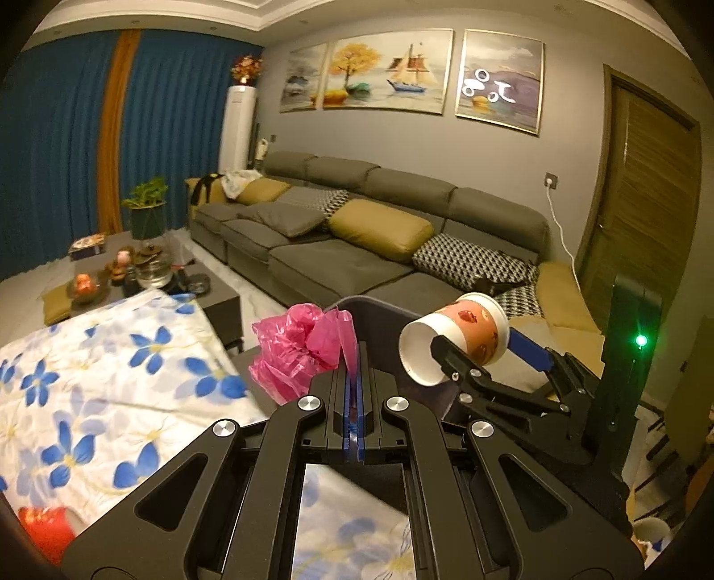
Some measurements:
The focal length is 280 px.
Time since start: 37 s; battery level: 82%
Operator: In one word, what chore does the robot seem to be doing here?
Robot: Cleaning
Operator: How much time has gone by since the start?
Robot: 37 seconds have gone by since the start.
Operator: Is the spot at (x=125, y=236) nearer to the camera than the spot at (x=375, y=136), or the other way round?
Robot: spot at (x=125, y=236)
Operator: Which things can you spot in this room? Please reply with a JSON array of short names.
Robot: ["sofa", "cushions", "framed pictures", "blue curtains", "potted plant", "coffee table", "floral cloth", "pink plastic bag", "paper cup", "dark bin", "wooden door", "robot grippers"]
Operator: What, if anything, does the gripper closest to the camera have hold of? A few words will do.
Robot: A crumpled pink plastic bag
